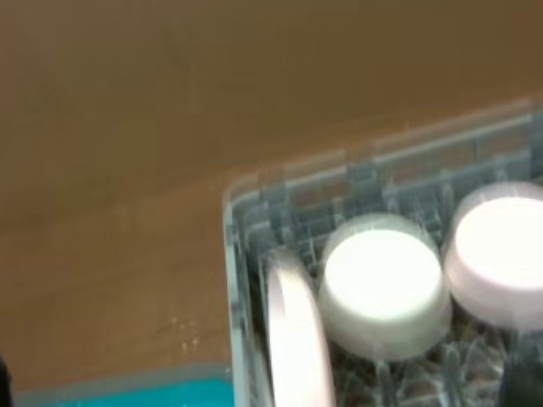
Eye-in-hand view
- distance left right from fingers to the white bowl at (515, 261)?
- Approximately 0.21 meters right.
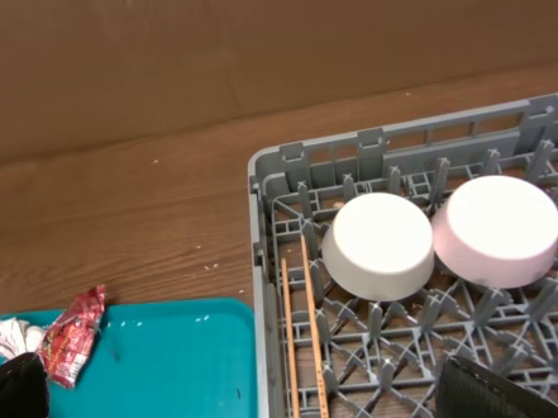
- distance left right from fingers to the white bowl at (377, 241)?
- Approximately 0.13 meters right.
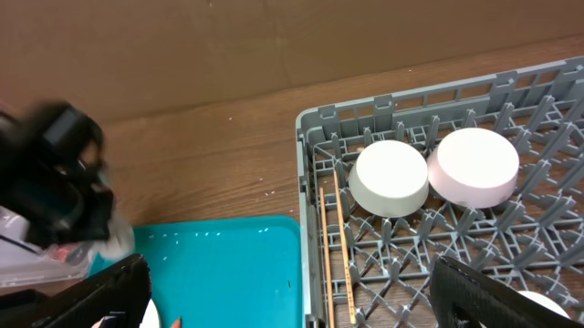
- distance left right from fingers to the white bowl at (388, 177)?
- Approximately 0.14 meters right.
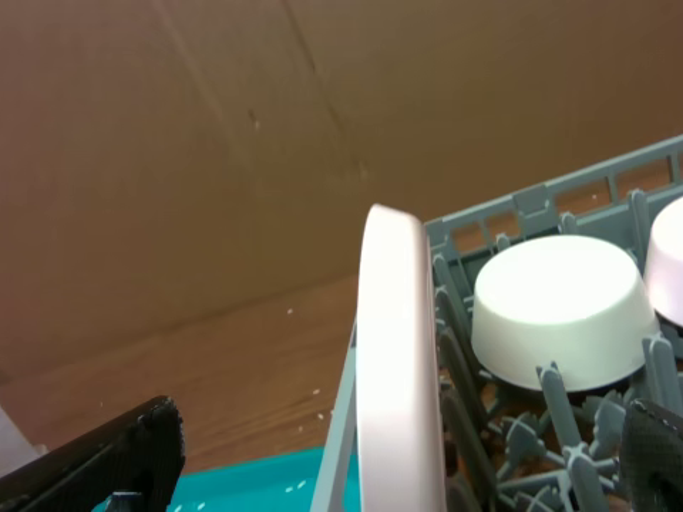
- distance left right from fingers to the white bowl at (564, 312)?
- Approximately 0.09 meters right.
